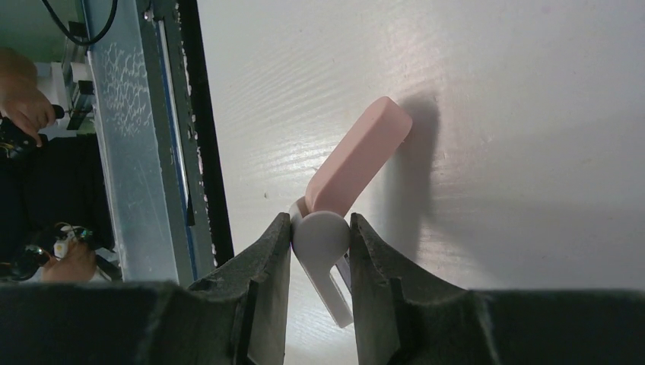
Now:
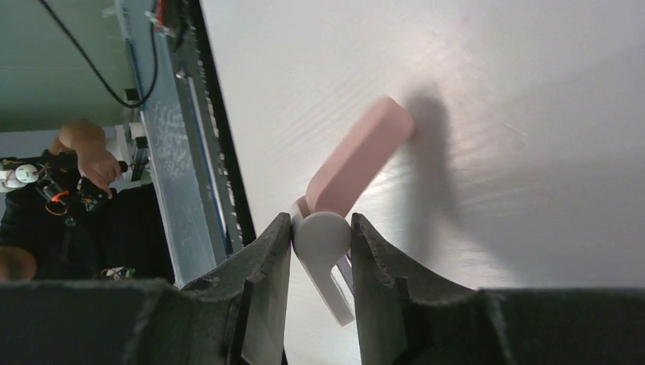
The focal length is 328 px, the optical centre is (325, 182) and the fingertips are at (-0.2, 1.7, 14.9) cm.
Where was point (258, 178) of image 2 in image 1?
[238, 148]
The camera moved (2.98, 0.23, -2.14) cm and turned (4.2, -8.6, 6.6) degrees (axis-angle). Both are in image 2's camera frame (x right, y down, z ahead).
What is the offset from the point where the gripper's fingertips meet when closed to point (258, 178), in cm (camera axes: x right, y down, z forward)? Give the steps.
In image 1: (238, 148)
Lens distortion: small
Corrected for the turn = (238, 148) rotated by (-4.2, 8.6, -6.6) degrees = (287, 180)
Disparity in x = 287 - 258 = 29 px
Pixels from centre = 287 - 325 = -38 px
Depth = (focal length * move right - pixels from centre * move ahead) / disparity = (328 * 2.98 - (-38) * (-2.14)) / 29 = (977.44 - 81.32) / 29 = 896.12 / 29 = 30.9 cm
Right of the camera = (x - centre x) * depth / focal length = (258 - 325) * 30.9 / 328 = -6.3 cm
Down from the camera = (y - centre y) * depth / focal length = (178 - 182) * 30.9 / 328 = -0.4 cm
From the fingertips = (right, down, depth) - fingertips = (-6.3, -0.4, 30.9) - (-0.2, 1.7, 14.9) = (-6.1, -2.1, 16.0) cm
Between the fingers? no
